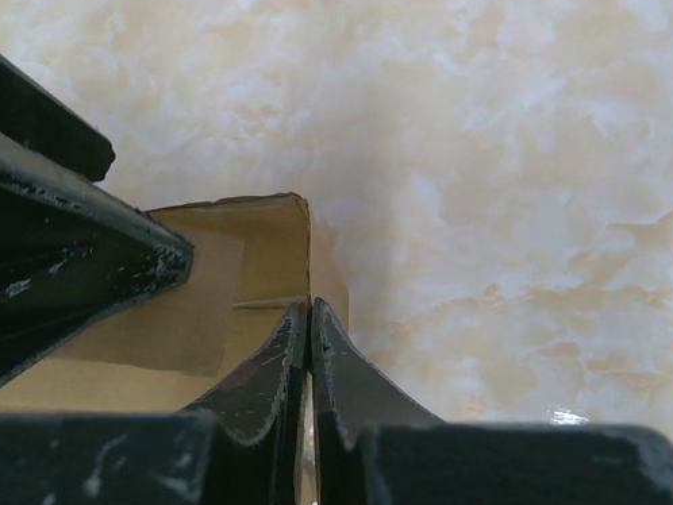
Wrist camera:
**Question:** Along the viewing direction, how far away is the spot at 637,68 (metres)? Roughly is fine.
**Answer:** 0.24 m.

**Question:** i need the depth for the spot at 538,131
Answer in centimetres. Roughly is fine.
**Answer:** 24 cm.

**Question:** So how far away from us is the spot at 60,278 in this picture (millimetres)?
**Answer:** 115 mm.

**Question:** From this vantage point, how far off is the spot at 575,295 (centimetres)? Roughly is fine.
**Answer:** 22 cm.

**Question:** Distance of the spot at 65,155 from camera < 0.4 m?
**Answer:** Yes.

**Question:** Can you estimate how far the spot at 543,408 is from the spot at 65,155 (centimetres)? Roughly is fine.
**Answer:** 20 cm.

